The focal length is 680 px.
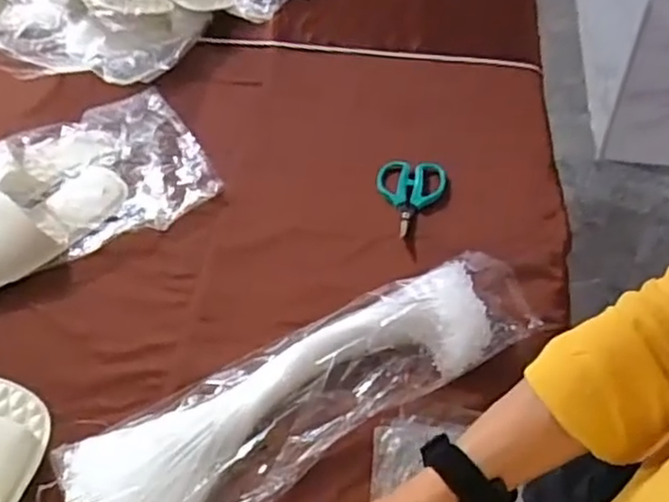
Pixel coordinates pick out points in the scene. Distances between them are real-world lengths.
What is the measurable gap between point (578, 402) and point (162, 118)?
2.344 feet

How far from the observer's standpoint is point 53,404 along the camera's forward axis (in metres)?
0.661

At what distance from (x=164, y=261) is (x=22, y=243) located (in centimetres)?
15.4

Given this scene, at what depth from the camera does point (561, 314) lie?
0.715 metres

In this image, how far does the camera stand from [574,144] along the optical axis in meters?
2.022

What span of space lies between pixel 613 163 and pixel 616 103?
0.194m

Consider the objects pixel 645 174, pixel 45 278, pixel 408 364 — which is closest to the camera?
pixel 408 364

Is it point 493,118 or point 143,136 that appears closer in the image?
point 143,136

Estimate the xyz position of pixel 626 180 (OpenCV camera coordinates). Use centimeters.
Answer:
(84.5, -20.3, 193.3)

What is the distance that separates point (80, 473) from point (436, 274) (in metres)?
0.384

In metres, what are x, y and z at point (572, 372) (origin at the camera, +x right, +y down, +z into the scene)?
(0.146, 0.075, 0.408)

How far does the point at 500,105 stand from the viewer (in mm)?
1090

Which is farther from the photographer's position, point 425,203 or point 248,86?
point 248,86

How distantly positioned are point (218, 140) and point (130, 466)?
0.576 metres

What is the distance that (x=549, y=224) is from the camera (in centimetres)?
80.8

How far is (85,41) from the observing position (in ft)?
3.251

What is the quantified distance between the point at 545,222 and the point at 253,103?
1.608 feet

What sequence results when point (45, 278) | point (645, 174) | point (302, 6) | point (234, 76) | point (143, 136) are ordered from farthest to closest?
point (645, 174), point (302, 6), point (234, 76), point (143, 136), point (45, 278)

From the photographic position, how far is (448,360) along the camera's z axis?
0.656 meters

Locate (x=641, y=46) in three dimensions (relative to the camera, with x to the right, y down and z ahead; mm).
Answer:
(792, -527, 1739)

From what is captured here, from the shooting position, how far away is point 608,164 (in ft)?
6.396

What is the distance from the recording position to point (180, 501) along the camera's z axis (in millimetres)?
576

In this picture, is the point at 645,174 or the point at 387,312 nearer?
the point at 387,312
